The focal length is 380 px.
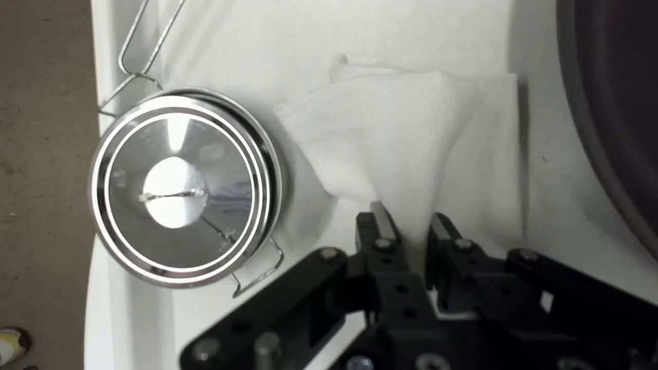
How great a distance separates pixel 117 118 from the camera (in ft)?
0.681

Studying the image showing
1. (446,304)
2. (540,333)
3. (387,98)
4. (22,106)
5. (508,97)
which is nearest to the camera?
(540,333)

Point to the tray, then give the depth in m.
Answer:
(308, 31), 0.221 m

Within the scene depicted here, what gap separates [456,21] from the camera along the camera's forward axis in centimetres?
20.5

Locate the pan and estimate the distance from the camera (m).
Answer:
(627, 103), 0.188 m

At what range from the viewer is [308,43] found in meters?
0.221

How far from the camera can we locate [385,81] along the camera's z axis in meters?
0.163

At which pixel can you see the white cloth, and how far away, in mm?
(401,128), 159 mm

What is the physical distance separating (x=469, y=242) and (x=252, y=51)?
17.0cm

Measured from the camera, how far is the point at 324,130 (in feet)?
0.606

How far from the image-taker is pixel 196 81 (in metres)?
0.238

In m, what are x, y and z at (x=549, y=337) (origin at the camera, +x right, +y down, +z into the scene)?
(0.047, 0.032, 0.080)

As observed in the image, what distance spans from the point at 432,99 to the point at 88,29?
125.1 cm

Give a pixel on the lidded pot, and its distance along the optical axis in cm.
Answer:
(178, 198), 20.5 cm

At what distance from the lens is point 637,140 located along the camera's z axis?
0.189 metres

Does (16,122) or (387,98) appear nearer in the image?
(387,98)

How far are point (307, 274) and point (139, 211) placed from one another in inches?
5.46

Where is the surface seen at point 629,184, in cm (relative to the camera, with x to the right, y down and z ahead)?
(14.4, 0.0, 18.2)

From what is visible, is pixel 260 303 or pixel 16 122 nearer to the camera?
pixel 260 303

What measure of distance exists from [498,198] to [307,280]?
0.128 meters

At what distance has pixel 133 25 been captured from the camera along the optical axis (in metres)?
0.219
